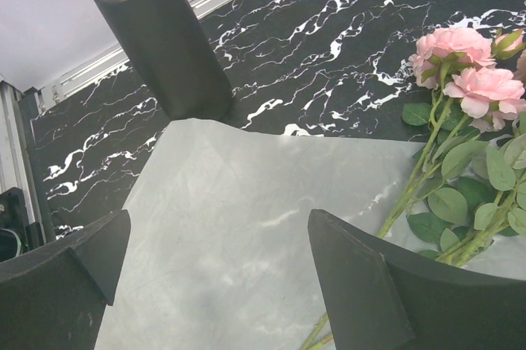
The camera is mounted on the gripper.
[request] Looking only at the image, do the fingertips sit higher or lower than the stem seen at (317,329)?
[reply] higher
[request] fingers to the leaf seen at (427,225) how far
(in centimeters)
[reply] 29.0 centimeters
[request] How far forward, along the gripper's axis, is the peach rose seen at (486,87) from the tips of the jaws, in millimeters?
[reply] 180 millimeters
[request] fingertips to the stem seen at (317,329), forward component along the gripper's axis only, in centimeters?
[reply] 0.9 centimeters
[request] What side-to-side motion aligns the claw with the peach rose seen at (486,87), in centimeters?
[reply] right 26.1 centimeters
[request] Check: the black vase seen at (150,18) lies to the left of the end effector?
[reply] yes
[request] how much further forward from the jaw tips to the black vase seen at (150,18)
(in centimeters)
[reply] 20.7 centimeters
